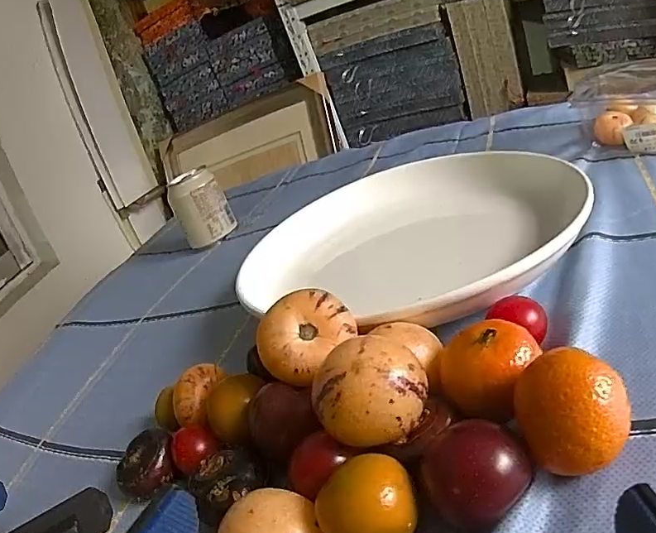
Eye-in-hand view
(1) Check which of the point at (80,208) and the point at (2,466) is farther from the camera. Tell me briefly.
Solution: The point at (80,208), I'd say.
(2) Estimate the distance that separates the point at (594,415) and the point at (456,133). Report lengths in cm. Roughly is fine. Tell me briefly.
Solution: 55 cm
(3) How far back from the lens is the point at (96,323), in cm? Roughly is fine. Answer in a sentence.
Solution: I'd say 54 cm.
